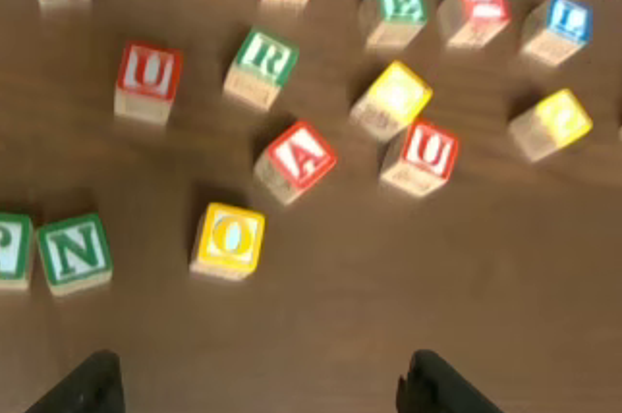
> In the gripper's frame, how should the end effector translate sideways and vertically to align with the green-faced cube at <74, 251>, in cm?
To line the gripper up with the green-faced cube at <74, 251> in its own frame, it should move 8.4 centimetres to the left and 9.2 centimetres down.
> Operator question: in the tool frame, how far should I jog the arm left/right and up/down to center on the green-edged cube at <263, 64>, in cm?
To line the gripper up with the green-edged cube at <263, 64> in its own frame, it should move 0.4 centimetres to the right and 3.1 centimetres down.
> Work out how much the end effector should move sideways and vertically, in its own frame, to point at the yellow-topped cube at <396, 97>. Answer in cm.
It's 8.0 centimetres to the right and 5.2 centimetres down.
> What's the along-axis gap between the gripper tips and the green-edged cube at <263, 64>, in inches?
Roughly 10.4 inches ahead of the tips.
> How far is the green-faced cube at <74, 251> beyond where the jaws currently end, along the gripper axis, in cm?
Approx. 17.2 centimetres.
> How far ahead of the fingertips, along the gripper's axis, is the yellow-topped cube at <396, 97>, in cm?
27.0 centimetres forward.
